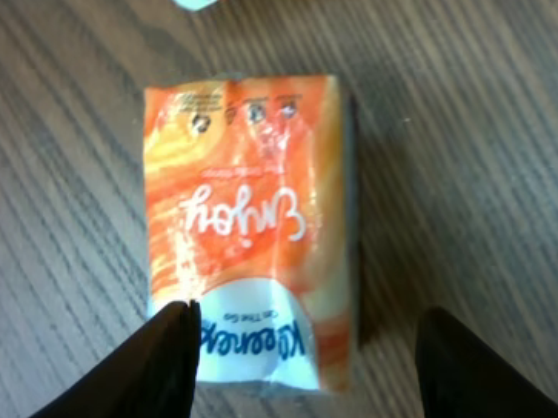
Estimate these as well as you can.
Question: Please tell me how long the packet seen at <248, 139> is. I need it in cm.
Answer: Best guess, 7.5 centimetres.

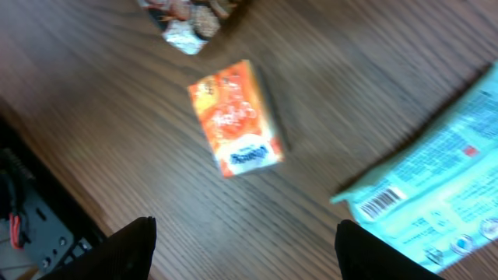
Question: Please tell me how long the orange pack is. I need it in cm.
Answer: Best guess, 7.3 centimetres.

